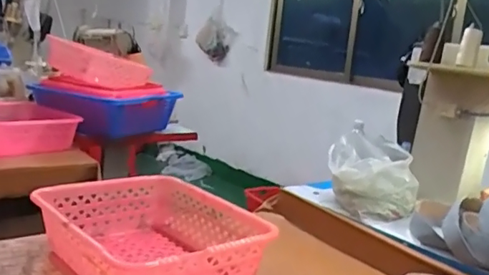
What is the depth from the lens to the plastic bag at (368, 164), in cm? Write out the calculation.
Opposite edges: (358, 119), (358, 215)
Actual span across the line of sight ≈ 24.3 cm
Span in the image = 215 - 119 = 96 px
Focal length ≈ 500 px
Depth = focal length · actual span / span in the image = 500 · 24.3 / 96 = 126.6 cm
